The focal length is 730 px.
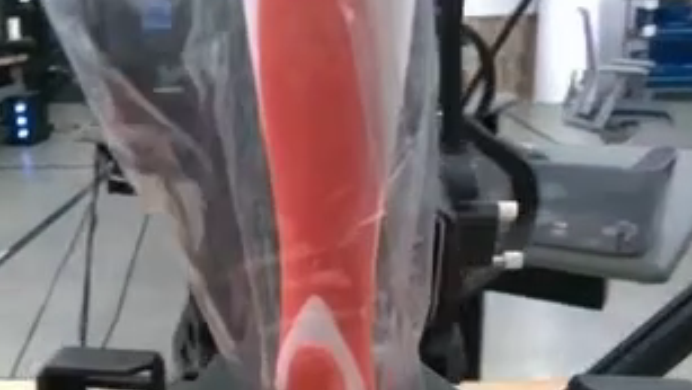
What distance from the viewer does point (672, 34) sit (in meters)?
5.109

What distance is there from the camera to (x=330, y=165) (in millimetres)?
74

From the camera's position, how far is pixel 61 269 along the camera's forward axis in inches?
130.57

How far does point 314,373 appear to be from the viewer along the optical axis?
7.6cm

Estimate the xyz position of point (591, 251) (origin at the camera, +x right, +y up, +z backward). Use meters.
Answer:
(0.227, -0.054, -0.719)

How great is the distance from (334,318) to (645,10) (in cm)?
552.2

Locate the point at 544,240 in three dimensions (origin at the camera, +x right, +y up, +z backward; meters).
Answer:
(0.188, -0.045, -0.736)

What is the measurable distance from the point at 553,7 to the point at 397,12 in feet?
16.582

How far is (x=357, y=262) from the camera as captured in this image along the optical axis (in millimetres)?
76

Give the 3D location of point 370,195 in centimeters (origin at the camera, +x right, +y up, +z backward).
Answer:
(0.2, 0.0, -7.5)

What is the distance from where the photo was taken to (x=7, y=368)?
7.893ft

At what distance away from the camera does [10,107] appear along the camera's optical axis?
17.712ft

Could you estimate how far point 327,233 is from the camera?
0.075 meters

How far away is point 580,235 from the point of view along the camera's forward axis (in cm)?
73.3
